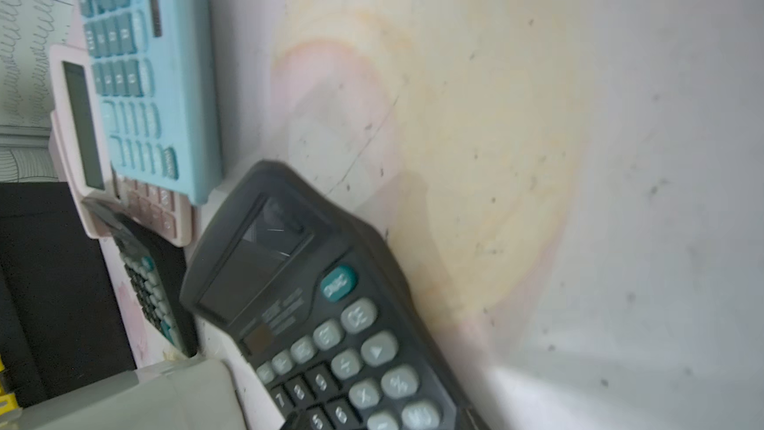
In the camera image, with column numbers increasing leftward, does the light-blue calculator at (147, 41) have a larger or smaller column number than the gripper?
larger
Which side edge, left or right, would the light-blue calculator at (147, 41) leave the frame through if it took the longest horizontal path out?
right
Which vertical line of a 3x3 composition grid lies closer to the smaller black calculator at (153, 258): right or left?
left
Starting at the camera, which would the arm touch after the longer straight move, the light-blue calculator at (147, 41) or the smaller black calculator at (153, 258)?
the smaller black calculator
First claim: the light-blue calculator at (147, 41) is nearer the camera than the smaller black calculator at (153, 258). Second claim: the smaller black calculator at (153, 258) is nearer the camera than the light-blue calculator at (147, 41). Which is true, the first claim or the second claim?
the first claim
Turning the image 90 degrees clockwise, in which half would the smaller black calculator at (153, 258) land, bottom or top?
top
